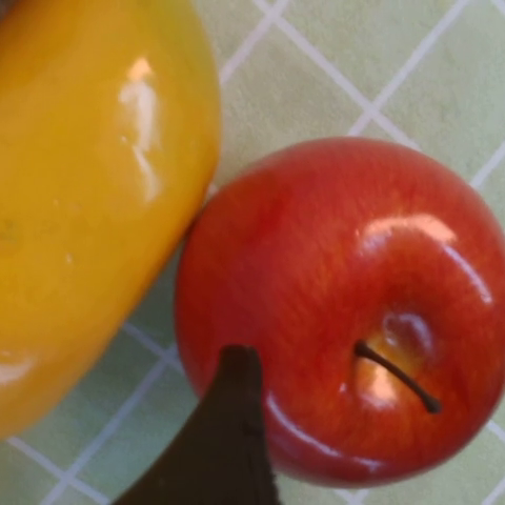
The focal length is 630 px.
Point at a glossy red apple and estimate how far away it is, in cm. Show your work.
Position in the image: (351, 305)
Endpoints: (223, 188), (482, 426)
Size in pixels = √((482 − 223)² + (426 − 188)²) = 352 px
Physical size ≈ 7.8 cm
Depth = focal length × physical size ÷ size in pixels = 630 × 7.8 ÷ 352 = 14.0 cm
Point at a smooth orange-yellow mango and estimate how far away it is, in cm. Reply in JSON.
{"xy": [29, 211], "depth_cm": 12.7}
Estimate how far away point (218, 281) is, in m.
0.134
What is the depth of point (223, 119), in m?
0.179
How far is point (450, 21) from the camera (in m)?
0.181
